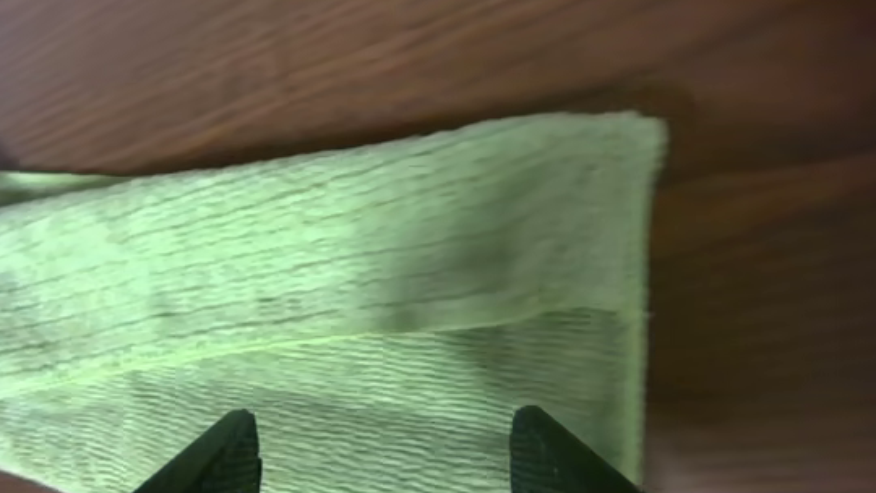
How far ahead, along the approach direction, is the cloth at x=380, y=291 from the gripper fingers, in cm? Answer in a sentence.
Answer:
Along the tool axis, the cloth at x=380, y=291 sits beyond the tool tip by 5.7 cm.
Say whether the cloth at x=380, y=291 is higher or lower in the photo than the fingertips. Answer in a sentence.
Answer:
In the photo, the cloth at x=380, y=291 appears higher than the fingertips.
